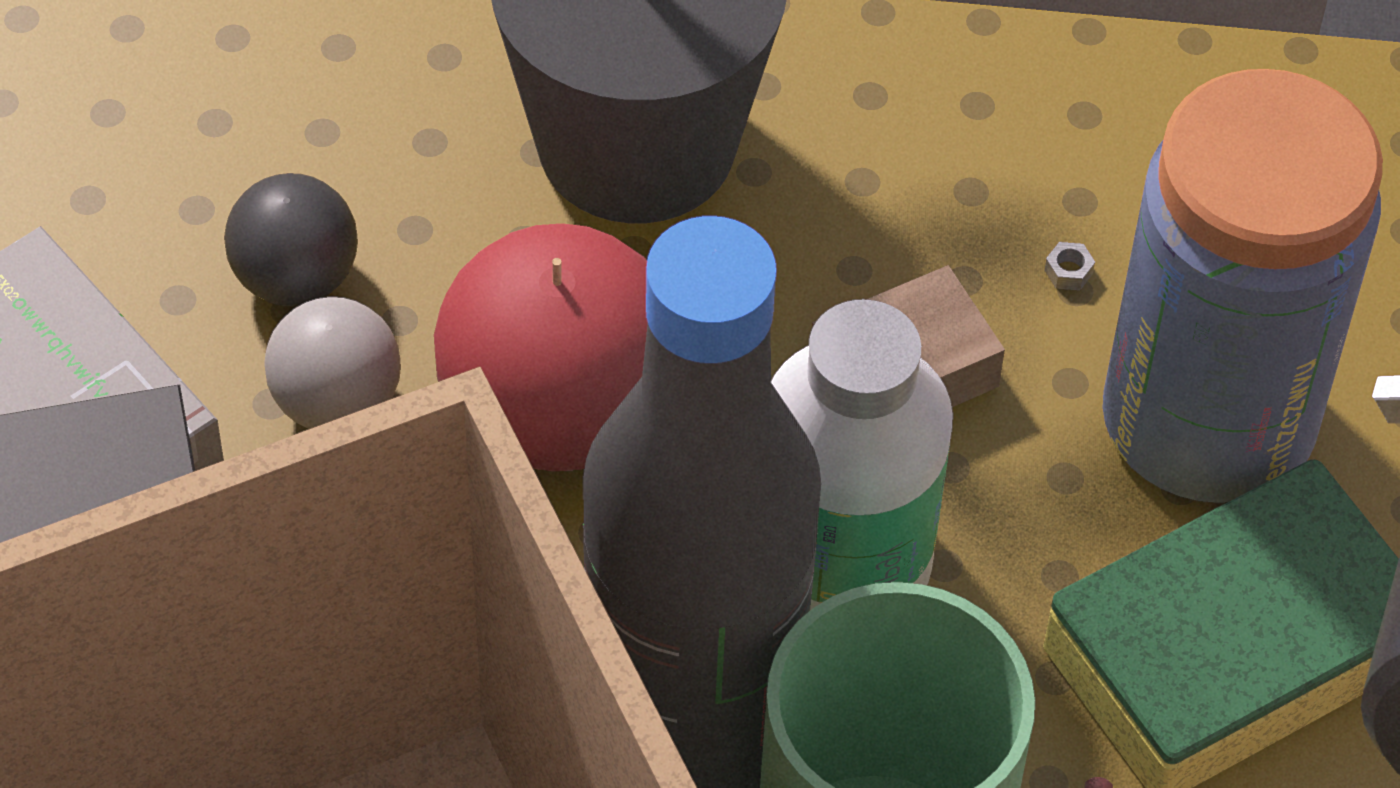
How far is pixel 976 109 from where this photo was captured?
121.0cm

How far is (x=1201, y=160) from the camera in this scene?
1.033 meters

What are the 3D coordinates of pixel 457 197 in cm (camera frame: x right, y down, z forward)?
(-7.5, -6.1, 118.7)

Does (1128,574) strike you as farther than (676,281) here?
Yes

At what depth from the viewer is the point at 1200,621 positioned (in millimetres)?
1076

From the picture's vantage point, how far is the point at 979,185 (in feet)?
3.916

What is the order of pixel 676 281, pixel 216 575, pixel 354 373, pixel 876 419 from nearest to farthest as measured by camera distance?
pixel 676 281 < pixel 216 575 < pixel 876 419 < pixel 354 373

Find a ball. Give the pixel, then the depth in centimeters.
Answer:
(290, 239), 113.2 centimeters

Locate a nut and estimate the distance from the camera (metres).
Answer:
[1070, 255], 1.176 metres

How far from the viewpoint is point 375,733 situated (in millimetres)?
1060

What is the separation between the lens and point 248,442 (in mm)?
1136

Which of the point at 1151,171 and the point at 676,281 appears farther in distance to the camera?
the point at 1151,171

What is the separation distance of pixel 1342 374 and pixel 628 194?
222 mm

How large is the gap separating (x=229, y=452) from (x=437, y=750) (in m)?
0.119

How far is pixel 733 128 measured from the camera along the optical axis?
115.4cm

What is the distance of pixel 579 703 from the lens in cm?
94.1

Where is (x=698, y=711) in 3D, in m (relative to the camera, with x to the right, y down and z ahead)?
(0.000, 0.083, 1.009)

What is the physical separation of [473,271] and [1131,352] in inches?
7.46

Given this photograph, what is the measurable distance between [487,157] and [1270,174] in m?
0.274
